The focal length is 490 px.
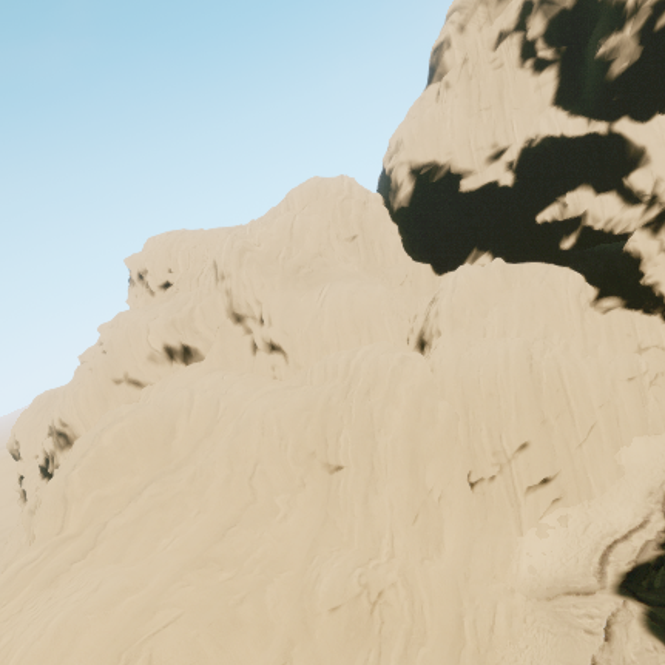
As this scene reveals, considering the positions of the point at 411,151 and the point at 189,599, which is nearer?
the point at 189,599

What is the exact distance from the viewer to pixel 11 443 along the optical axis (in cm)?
7214

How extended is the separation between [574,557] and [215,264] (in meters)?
37.8

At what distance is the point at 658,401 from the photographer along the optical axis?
3320cm

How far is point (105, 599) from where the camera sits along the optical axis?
18.8 meters

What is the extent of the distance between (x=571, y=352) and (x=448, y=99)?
31.6 meters

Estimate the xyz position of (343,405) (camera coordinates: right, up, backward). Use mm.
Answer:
(739, -4446, -29327)

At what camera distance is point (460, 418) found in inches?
1190

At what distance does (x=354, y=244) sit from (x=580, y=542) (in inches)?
1414

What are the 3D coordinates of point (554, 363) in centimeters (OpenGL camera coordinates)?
(1450, -205, -3061)

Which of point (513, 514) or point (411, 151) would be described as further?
point (411, 151)

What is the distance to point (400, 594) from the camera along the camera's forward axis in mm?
22424

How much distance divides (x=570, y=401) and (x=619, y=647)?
596 inches

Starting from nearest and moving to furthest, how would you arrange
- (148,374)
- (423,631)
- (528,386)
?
(423,631) < (528,386) < (148,374)

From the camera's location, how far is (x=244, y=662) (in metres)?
18.6

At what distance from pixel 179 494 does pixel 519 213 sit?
1504 inches

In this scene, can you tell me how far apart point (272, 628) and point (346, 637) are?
3323 mm

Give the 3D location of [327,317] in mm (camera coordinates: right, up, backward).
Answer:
(-179, 1001, -39291)

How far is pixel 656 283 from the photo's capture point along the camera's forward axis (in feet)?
117

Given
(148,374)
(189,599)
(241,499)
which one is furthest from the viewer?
(148,374)

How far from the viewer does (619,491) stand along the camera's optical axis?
92.3 ft

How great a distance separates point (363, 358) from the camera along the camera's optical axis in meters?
32.7

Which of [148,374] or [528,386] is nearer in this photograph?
[528,386]
